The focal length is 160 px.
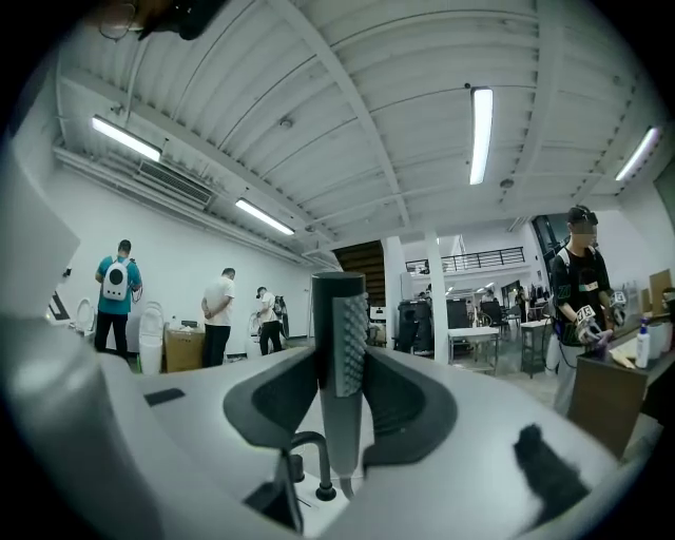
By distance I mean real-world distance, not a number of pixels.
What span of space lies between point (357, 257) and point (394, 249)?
1.044 m

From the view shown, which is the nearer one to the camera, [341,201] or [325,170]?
[325,170]

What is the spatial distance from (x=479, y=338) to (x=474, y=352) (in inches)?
32.03

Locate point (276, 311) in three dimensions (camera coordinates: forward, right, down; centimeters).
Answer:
(289.1, -123.1, 80.6)

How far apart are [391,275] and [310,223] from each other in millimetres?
2013

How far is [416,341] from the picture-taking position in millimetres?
2634

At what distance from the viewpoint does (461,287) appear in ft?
22.542

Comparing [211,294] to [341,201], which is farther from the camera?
[341,201]

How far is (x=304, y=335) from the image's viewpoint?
483.9 centimetres

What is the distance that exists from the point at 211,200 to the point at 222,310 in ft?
7.010

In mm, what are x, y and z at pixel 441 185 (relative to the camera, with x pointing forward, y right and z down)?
(1893, 1429, -1207)

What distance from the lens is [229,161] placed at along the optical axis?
1.600 metres

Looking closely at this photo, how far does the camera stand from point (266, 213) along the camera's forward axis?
241.3cm

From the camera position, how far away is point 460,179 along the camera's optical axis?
6.108ft

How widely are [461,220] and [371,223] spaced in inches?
69.78

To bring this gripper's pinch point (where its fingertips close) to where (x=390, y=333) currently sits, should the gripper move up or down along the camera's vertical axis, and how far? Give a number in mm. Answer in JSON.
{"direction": "down", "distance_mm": 1174}

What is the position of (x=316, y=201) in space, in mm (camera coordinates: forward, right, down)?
(2650, -419, -1189)

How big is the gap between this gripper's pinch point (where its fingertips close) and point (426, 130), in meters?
2.188

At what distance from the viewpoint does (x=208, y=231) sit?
273.3 cm

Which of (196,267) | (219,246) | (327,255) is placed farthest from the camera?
(327,255)

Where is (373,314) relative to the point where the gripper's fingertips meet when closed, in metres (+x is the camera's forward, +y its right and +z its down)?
(3.648, 0.809, 1.044)

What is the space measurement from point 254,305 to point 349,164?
141.08 inches

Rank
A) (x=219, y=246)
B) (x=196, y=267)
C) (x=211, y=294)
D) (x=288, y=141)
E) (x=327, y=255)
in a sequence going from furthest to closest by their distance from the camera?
(x=327, y=255) → (x=219, y=246) → (x=196, y=267) → (x=211, y=294) → (x=288, y=141)

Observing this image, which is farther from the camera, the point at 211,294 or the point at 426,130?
the point at 211,294

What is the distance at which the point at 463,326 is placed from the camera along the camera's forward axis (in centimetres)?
233.8

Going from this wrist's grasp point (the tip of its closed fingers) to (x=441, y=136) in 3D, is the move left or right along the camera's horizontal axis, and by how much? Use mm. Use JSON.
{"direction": "right", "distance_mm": 1147}

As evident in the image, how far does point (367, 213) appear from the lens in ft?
9.643
